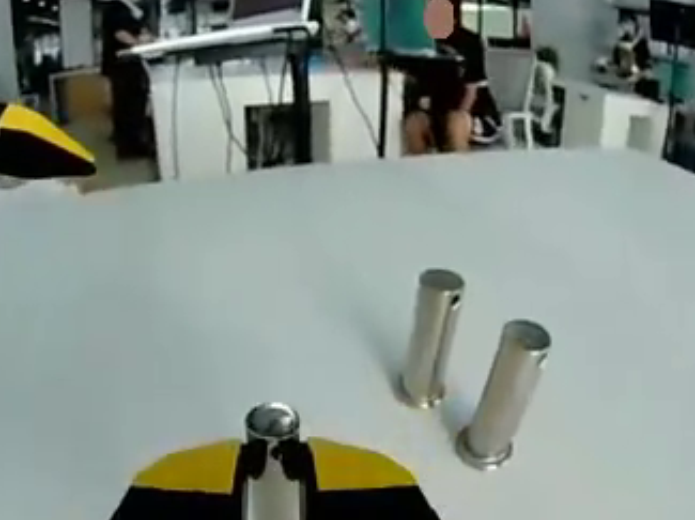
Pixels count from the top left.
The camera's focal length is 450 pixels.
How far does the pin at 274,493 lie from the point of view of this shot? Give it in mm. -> 115 millimetres, roughly.
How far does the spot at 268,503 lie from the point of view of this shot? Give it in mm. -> 117 millimetres, roughly.
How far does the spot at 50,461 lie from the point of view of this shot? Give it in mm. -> 149 millimetres, roughly.
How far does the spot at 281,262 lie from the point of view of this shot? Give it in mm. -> 329 millimetres, roughly.
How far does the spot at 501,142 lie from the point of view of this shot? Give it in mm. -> 2213 millimetres, roughly.
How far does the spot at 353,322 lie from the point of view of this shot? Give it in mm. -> 267 millimetres, roughly.
